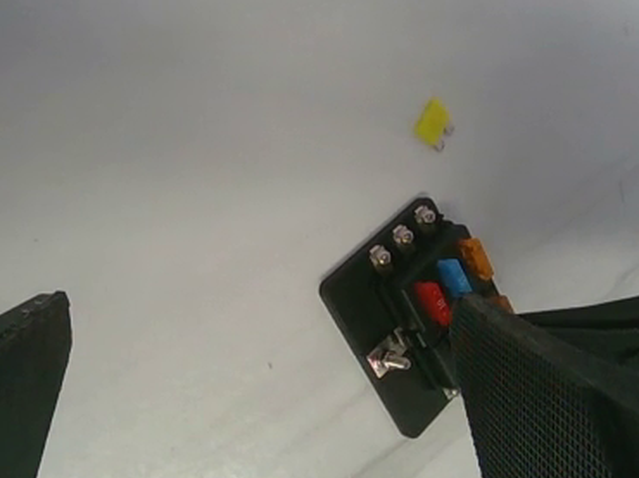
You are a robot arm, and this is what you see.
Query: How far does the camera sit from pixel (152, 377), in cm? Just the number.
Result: 24.3
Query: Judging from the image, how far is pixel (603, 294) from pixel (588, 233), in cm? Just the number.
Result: 3.6
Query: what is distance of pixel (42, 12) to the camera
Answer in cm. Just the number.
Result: 21.7
